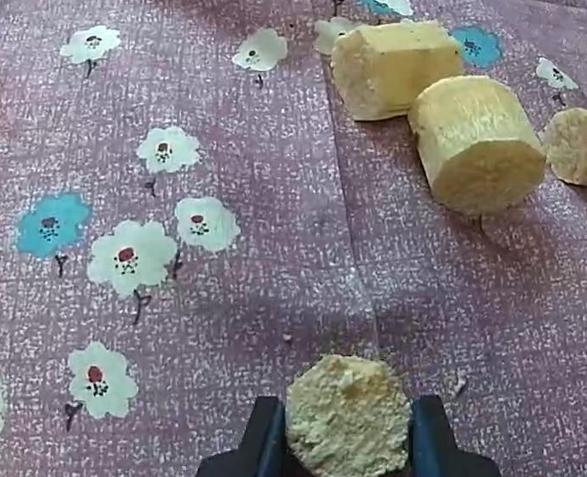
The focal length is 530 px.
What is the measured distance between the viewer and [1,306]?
13.5 centimetres

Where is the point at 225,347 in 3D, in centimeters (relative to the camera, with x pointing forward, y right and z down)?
(13.6, -1.8, 2.8)

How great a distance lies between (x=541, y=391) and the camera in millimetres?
137

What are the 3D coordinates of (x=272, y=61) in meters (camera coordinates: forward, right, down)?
(0.189, -0.009, -0.066)

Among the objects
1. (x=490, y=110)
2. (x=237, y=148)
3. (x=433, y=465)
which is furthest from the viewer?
(x=237, y=148)

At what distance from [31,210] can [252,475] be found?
0.111m

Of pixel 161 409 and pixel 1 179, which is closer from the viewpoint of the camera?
pixel 161 409

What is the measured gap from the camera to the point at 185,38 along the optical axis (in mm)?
194

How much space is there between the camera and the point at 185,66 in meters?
0.185

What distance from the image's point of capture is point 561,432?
13.1cm

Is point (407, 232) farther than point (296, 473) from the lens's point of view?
Yes

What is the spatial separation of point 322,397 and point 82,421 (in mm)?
63

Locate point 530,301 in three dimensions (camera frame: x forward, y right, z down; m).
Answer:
(0.152, 0.074, 0.019)

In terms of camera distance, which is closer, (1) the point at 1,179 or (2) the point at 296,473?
(2) the point at 296,473

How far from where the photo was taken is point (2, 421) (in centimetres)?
11.9

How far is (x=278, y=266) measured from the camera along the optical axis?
14.8 centimetres

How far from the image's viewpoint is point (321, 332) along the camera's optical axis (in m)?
0.140

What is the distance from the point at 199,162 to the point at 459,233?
0.085m

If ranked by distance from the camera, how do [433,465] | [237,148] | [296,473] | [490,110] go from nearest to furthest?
[433,465]
[296,473]
[490,110]
[237,148]

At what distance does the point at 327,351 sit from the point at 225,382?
28 mm

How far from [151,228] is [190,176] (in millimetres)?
21

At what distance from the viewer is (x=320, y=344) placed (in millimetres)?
138

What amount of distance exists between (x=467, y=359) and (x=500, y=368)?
1.1 cm
